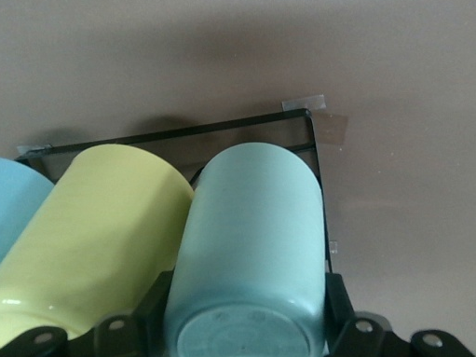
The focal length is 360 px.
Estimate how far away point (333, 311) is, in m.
0.124
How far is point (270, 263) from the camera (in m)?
0.122
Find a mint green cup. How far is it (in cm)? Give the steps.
Location: (247, 241)
Edge pixels: (176, 261), (325, 261)
Size in the image = 325 - 176 = 149 px
Real size ≈ 5.8 cm
Depth = focal length * real size / size in the image = 360 * 5.8 / 149 = 14.0 cm
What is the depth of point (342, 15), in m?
0.232
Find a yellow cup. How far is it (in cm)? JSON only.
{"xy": [88, 241], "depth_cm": 14.2}
